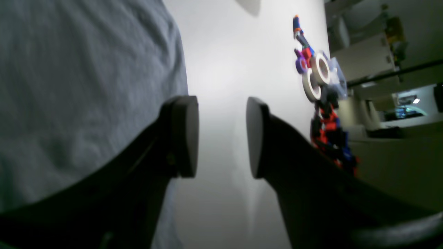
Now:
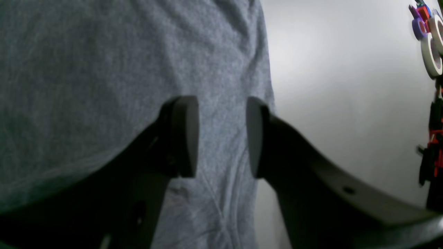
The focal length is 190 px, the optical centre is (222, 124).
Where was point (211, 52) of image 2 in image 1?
[134, 58]
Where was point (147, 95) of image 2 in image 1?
[64, 87]
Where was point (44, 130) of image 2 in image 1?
out of view
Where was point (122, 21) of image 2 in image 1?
[42, 17]
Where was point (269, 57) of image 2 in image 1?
[186, 70]
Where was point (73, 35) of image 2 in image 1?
out of view
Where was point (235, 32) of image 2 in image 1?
[156, 45]
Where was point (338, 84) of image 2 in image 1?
[243, 99]
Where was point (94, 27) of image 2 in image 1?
[9, 17]
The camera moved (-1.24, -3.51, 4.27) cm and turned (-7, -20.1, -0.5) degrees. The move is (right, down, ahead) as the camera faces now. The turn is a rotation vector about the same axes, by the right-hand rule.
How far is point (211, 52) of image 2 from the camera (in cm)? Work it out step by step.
In image 1: (134, 58)
Lens distortion: small
Corrected for the turn = (134, 58) rotated by (7, 20.1, 0.5) degrees = (205, 38)
Shift in y = 38 − 52 = -14 px
Pixels from centre = 38 − 124 = -86 px
Depth = (focal length × move down − pixels from centre × move ahead) / shift = (190 × (-3.51) − (-86) × 4.27) / (-14) = (-666.9 − (-367.22)) / (-14) = -299.68 / (-14) = 21.4 cm
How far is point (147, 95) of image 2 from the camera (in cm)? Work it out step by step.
In image 1: (64, 87)
Lens distortion: small
Corrected for the turn = (64, 87) rotated by (7, 20.1, 0.5) degrees = (152, 71)
Shift in y = 71 − 95 = -24 px
Pixels from centre = 71 − 124 = -53 px
Depth = (focal length × move down − pixels from centre × move ahead) / shift = (190 × (-3.51) − (-53) × 4.27) / (-24) = (-666.9 − (-226.31)) / (-24) = -440.59 / (-24) = 18.4 cm
